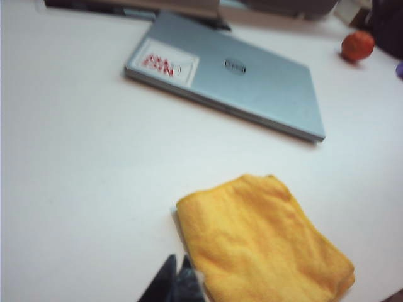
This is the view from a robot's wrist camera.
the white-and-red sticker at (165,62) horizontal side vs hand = left
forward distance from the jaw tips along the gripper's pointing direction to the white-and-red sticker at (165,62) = 0.393 metres
